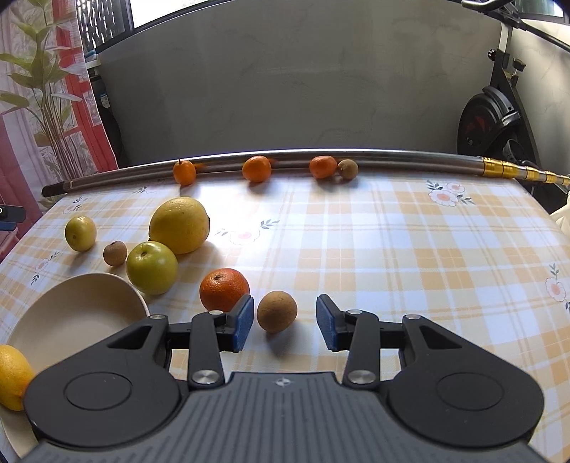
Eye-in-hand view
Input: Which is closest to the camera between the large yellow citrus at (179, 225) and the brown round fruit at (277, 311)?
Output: the brown round fruit
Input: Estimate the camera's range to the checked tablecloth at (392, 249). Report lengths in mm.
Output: 221 mm
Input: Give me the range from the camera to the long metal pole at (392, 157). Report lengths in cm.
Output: 32.8 cm
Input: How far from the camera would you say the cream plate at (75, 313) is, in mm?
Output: 187 mm
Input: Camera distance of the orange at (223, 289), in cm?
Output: 17.6 cm
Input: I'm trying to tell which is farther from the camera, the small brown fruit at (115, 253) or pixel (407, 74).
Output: pixel (407, 74)
